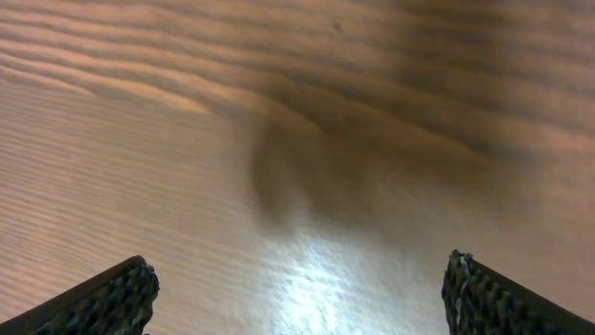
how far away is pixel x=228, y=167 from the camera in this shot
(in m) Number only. 0.165
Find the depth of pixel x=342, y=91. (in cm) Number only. 15.2
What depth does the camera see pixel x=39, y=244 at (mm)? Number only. 194
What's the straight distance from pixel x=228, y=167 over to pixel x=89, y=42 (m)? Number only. 0.118
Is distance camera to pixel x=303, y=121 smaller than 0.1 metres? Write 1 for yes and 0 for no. 0
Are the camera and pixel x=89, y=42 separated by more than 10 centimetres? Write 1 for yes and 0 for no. 1
